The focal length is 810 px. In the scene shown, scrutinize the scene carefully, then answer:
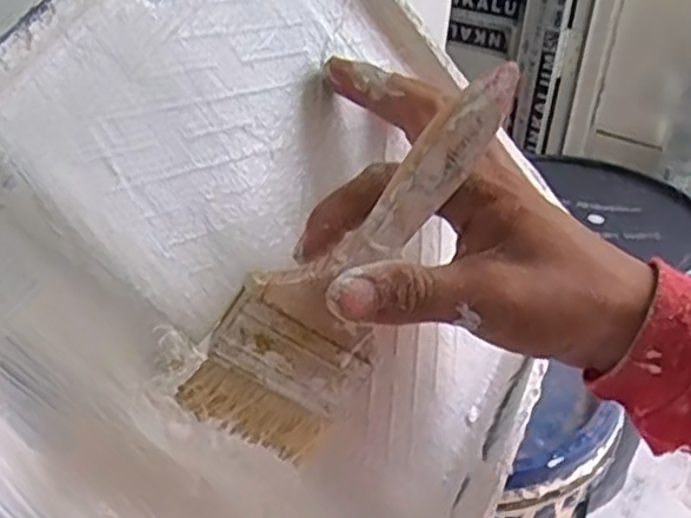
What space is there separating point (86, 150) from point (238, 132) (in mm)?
68

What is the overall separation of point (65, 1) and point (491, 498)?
10.56 inches

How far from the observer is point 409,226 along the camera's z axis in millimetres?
305

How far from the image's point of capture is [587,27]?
5.437ft

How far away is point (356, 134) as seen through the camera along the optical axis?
1.253 feet

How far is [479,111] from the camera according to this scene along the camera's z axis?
0.297 meters

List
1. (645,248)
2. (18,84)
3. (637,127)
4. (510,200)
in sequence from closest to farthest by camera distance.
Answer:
(18,84), (510,200), (645,248), (637,127)

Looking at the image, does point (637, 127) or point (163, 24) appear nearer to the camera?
point (163, 24)

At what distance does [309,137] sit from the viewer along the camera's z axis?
0.369 m

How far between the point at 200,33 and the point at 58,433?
0.171 metres

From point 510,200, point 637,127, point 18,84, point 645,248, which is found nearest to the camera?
point 18,84

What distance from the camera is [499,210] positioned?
0.309 metres

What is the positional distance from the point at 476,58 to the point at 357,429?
151.1 cm

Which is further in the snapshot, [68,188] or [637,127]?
[637,127]

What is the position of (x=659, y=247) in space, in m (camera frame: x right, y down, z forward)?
(0.353, -0.013, 0.919)

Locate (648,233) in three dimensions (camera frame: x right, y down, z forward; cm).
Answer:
(34.5, -2.9, 93.3)

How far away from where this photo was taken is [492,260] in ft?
0.987

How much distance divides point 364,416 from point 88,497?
4.69 inches

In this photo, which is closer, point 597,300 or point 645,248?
point 597,300

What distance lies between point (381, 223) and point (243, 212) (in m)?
0.067

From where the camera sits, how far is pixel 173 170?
1.045 feet

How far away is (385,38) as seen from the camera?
0.402 meters

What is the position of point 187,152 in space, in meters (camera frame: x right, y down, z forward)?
(-0.063, -0.043, 0.324)
